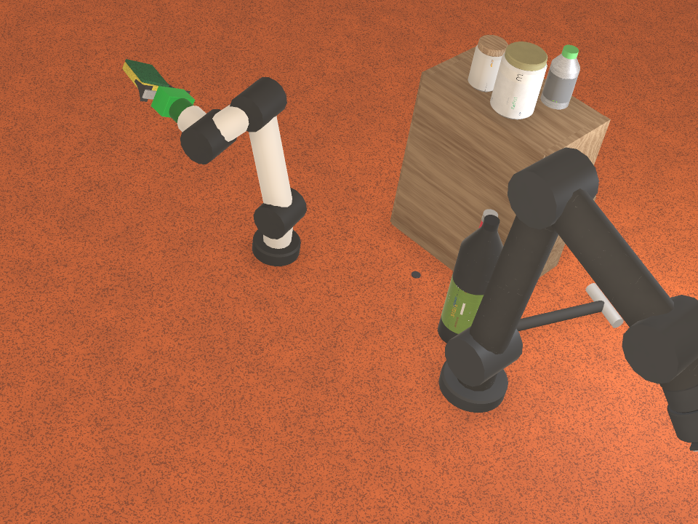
> Please compute the straight-line distance between the bottle at column 561, row 78 and the jar at column 519, row 80. Use a full sentence.
Taking depth into account, the bottle at column 561, row 78 and the jar at column 519, row 80 are 0.11 m apart.
> Range to the hammer at column 576, row 311? Use a full sentence.
In camera coordinates, the hammer at column 576, row 311 has a depth of 2.34 m.
> Is the camera closer to the jar at column 519, row 80 than to the surface at column 571, row 294? (Y/N)
Y
> How far is the bottle at column 561, row 78 from where the picture was taken? Use a full sentence.
From the lens, the bottle at column 561, row 78 is about 2.15 m away.
> How far away from the viewer does the sponge at column 144, row 74 sit? Use a full sentence.
The depth at the sponge at column 144, row 74 is 2.28 m.
> So how far away from us is the surface at column 498, row 383 in this picture? Use a full sentence.
The depth of the surface at column 498, row 383 is 2.15 m.
> what depth is the surface at column 342, row 453 at
Use a full sentence.
Along the camera's viewing axis, the surface at column 342, row 453 is 2.02 m out.
> Judge whether the surface at column 426, row 243 lies more than 2 m away from the camera. (Y/N)
Y
